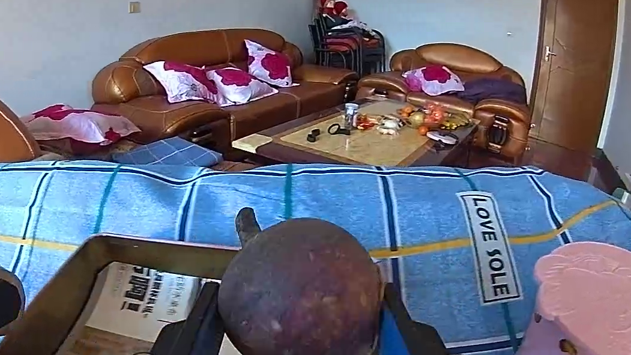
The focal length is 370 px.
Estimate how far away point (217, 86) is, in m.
2.364
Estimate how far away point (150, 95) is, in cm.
217.3
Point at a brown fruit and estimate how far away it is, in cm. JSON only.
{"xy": [299, 295], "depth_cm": 9.7}
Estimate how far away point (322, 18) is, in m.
3.674
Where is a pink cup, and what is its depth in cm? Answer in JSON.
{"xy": [593, 322], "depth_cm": 12.0}
